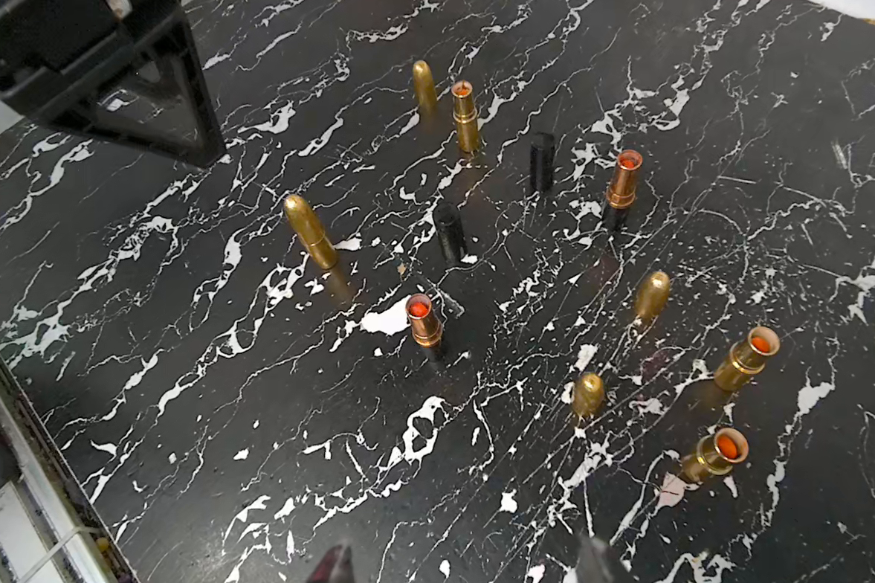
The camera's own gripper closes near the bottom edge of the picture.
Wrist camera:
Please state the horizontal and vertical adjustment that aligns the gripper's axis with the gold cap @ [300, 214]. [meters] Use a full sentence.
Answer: Aligning the claw with the gold cap @ [300, 214] in the gripper frame takes 0.122 m left and 0.029 m down.
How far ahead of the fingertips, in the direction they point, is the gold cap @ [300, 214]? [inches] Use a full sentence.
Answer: The along-axis distance from the fingertips to the gold cap @ [300, 214] works out to 10.7 in.
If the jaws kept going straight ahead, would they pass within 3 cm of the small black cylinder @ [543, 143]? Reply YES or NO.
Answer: NO
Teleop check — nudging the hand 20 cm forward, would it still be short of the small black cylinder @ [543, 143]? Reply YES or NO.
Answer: YES
